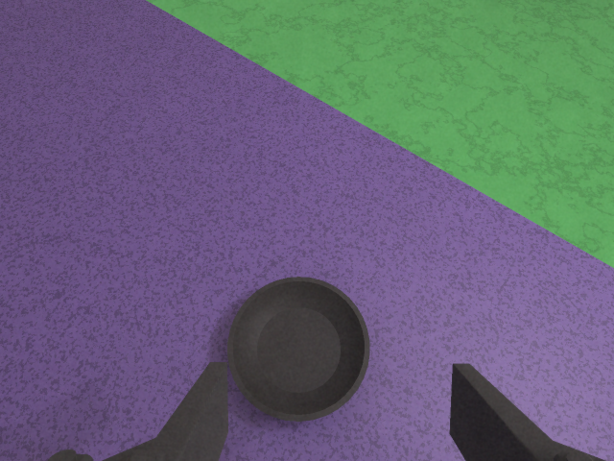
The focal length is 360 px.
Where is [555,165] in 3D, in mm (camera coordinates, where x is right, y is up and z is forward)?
(964, 251, 1410)

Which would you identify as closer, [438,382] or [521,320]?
[438,382]

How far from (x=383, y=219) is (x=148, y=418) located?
0.193 meters

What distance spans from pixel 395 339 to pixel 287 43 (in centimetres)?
188.8

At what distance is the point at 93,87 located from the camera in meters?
0.343

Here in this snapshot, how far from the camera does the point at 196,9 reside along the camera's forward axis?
6.484 feet

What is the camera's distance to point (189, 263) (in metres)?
0.247

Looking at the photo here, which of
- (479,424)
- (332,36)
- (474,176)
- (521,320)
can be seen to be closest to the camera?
(479,424)

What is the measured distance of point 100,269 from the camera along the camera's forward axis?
0.243 meters

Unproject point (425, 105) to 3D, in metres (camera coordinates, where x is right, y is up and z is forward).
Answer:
(0.516, 0.546, 1.586)

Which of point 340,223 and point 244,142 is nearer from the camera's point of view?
point 340,223

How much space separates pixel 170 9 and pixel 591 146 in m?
2.135

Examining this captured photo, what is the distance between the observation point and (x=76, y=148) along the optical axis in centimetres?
30.1

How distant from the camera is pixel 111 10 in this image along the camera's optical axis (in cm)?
41.7

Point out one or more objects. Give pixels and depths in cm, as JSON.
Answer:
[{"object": "bowl", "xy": [298, 349], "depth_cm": 21.4}]

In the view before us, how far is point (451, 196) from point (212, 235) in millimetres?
183

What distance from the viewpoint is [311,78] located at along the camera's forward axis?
167.2 centimetres

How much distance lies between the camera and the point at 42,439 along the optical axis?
0.624 feet
